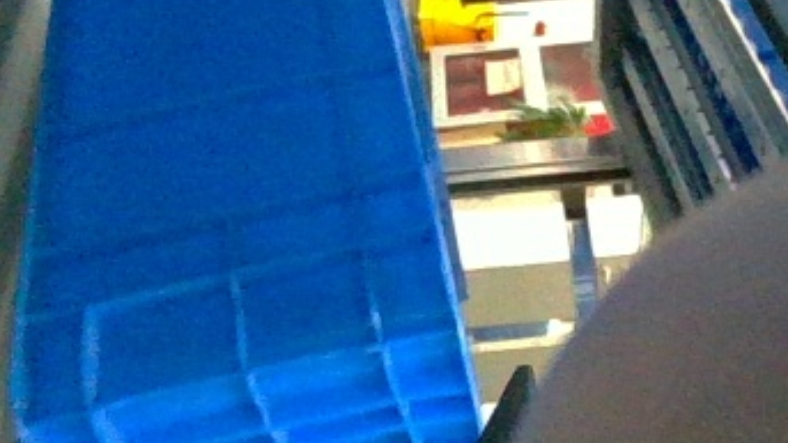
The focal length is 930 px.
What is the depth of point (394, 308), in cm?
34.3
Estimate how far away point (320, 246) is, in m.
0.35
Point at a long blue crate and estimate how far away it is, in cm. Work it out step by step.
Position in the image: (244, 180)
Edge pixels: (37, 132), (416, 73)
Apparent size = sqrt((416 - 37)^2 + (132 - 73)^2) = 384 px
True size: about 16.3 cm
Distance = focal length * true size / apparent size = 930 * 16.3 / 384 = 39.5 cm
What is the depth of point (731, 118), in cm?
126.0
